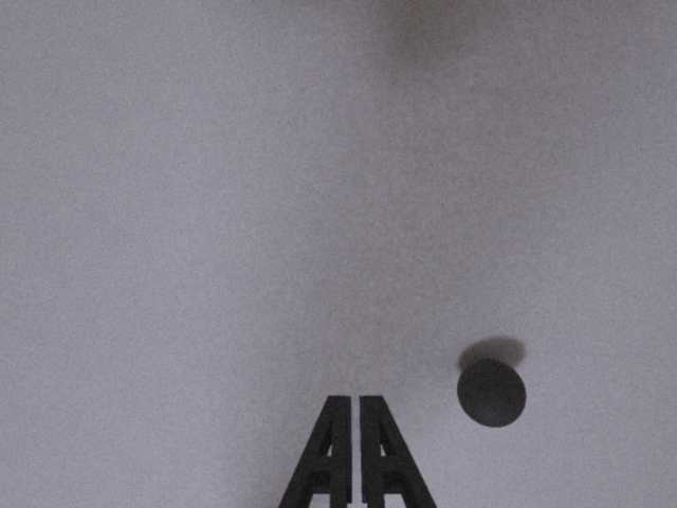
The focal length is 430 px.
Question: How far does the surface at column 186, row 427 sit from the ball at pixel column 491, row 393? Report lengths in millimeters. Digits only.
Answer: 235

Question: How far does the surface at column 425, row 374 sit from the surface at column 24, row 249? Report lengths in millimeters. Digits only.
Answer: 257

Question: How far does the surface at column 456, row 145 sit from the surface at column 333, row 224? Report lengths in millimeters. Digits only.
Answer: 72

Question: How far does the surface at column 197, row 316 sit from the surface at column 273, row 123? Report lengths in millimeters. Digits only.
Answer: 135

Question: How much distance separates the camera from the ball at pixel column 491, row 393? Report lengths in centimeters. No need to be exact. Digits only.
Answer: 26

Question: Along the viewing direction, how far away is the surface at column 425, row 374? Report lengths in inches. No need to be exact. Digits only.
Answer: 12

